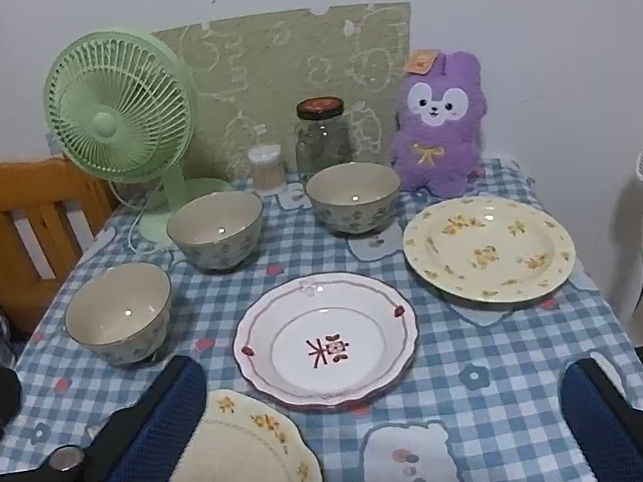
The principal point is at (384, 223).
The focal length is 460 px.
Q: In millimetres, what is the displacement from the camera's optical center to the purple plush toy? Use the axes x forward, y left, z up.
A: [641, -86, 187]
